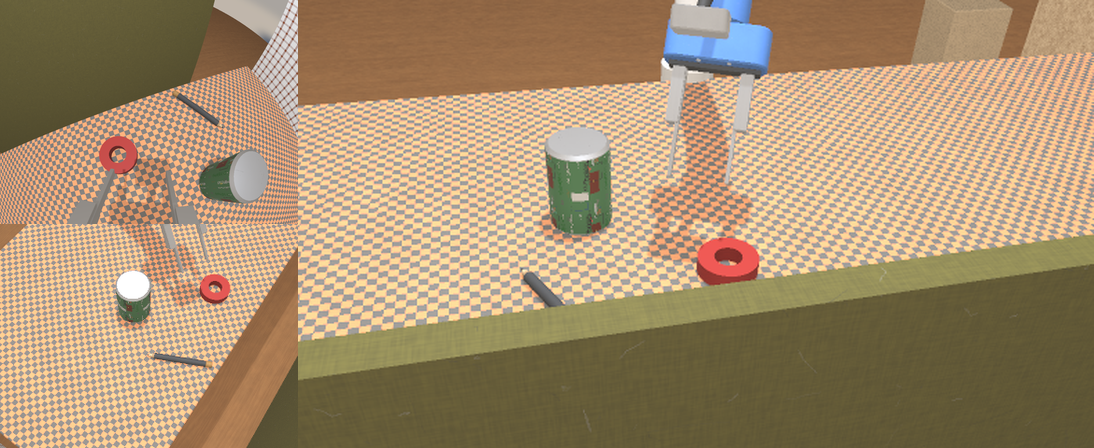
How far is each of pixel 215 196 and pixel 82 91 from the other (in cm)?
60.7

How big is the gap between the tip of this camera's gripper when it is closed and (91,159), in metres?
0.14

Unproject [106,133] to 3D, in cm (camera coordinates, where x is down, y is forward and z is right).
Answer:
(4.4, 26.4, -8.8)

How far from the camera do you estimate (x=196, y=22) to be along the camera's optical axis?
1.561ft

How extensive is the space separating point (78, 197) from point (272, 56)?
30.68 inches

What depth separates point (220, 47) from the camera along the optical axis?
1.94m

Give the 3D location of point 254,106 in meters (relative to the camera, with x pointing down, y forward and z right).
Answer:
(-0.014, 0.305, 0.309)

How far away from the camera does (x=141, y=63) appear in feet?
1.88

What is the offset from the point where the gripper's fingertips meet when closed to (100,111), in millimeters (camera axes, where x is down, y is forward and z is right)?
(-76, 586, -266)

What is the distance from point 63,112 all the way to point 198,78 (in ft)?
4.69

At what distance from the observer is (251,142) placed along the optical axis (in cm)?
25.3

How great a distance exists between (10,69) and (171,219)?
25.52 inches

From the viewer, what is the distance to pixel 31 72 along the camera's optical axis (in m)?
0.34

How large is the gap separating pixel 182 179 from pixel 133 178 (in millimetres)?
91

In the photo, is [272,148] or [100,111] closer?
[272,148]

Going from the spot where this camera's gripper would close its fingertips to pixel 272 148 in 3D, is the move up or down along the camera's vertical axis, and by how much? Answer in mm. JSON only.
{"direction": "down", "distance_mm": 25}

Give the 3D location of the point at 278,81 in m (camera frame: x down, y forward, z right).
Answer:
(-0.128, 0.367, 0.555)

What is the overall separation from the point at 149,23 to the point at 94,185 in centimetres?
52.0

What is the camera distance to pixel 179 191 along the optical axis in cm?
20.8

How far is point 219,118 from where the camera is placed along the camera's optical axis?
28.6cm

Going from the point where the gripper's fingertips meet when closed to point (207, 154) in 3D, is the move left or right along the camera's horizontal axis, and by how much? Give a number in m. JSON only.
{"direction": "right", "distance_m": 0.129}

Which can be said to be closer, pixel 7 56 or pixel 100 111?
pixel 7 56

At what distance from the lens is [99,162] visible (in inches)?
9.18

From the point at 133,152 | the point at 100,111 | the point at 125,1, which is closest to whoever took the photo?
the point at 133,152

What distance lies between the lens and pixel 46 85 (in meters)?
0.43

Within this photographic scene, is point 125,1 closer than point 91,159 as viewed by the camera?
No

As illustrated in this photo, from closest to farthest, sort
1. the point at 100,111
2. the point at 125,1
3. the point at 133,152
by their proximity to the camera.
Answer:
the point at 133,152, the point at 125,1, the point at 100,111
